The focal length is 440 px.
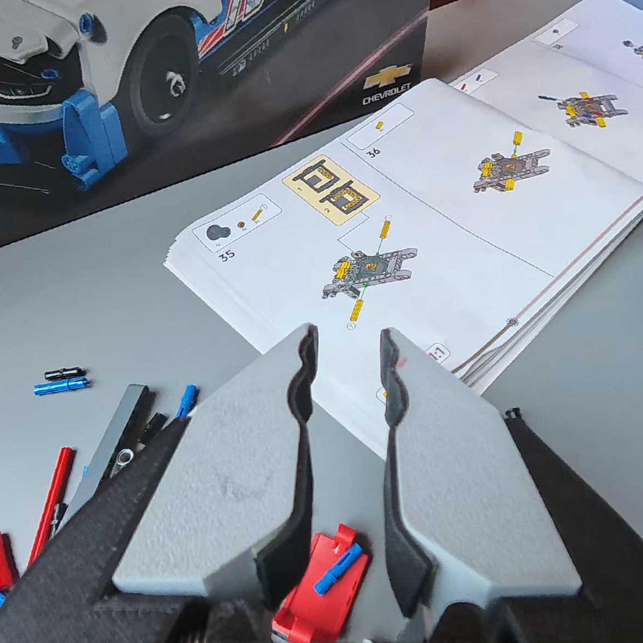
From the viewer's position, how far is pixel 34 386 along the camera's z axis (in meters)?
0.228

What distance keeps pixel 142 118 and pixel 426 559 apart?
0.302 metres

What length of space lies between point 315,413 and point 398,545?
149mm

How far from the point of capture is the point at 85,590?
6.1 centimetres

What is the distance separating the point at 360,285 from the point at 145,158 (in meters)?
0.164

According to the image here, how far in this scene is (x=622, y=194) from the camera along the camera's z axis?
28.3 cm

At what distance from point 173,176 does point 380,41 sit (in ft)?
0.576

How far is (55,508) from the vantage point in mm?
190

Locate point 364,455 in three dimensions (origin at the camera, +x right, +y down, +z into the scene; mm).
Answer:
(21, 64, 202)

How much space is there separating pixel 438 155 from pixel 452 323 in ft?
0.479

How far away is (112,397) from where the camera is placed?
227 millimetres

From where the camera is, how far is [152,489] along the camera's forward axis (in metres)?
0.077

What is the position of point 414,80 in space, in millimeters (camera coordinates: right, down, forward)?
(77, -190, 379)

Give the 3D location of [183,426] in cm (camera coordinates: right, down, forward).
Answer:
(-2.8, 2.2, 9.2)

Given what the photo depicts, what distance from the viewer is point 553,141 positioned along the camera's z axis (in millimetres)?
326

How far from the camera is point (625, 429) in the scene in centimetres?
20.3

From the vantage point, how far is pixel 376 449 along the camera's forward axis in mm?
200
